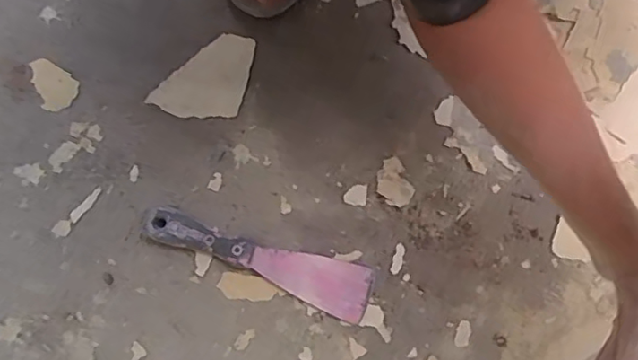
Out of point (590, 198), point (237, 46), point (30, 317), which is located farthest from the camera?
point (237, 46)

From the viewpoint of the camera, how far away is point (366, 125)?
0.535m

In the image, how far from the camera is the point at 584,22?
0.557 meters

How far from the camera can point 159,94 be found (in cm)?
53.7

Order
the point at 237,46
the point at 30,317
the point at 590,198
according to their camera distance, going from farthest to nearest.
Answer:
1. the point at 237,46
2. the point at 30,317
3. the point at 590,198

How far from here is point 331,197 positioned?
0.520 metres

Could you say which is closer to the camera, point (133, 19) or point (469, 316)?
point (469, 316)

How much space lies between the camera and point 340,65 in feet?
1.793

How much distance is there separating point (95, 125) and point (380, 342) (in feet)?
1.065

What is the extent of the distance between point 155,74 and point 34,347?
0.861ft

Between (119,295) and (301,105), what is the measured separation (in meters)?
0.235

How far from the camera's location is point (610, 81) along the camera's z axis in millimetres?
549

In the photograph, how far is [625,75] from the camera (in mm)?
551

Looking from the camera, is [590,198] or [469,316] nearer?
[590,198]

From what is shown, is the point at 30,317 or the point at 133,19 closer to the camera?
the point at 30,317

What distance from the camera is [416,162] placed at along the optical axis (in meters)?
0.526

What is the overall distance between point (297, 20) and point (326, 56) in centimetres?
4.5

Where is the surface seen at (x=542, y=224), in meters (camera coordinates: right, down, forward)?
(0.200, 0.040, 0.515)

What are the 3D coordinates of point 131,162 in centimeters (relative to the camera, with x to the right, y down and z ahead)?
(-17.1, -1.6, 52.4)

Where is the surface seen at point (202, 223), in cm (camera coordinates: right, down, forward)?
(-10.3, 3.8, 50.5)

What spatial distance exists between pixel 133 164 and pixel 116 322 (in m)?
0.140

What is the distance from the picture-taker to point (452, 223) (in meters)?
0.515

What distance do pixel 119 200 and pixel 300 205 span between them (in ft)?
0.533
